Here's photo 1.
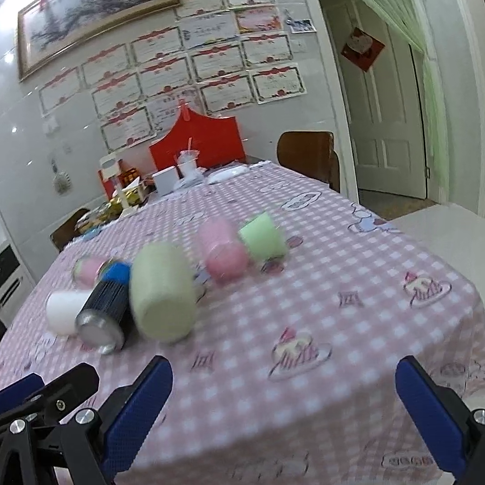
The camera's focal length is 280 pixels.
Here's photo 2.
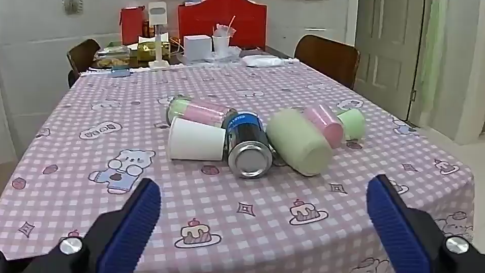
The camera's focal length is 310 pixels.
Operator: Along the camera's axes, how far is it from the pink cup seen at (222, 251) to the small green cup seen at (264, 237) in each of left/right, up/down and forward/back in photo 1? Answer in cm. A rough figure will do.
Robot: Right by 5cm, up by 2cm and forward by 1cm.
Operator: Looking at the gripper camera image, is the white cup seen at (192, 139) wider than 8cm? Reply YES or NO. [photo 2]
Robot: NO.
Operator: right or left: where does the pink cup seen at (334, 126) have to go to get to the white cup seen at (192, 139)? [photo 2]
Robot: Left.
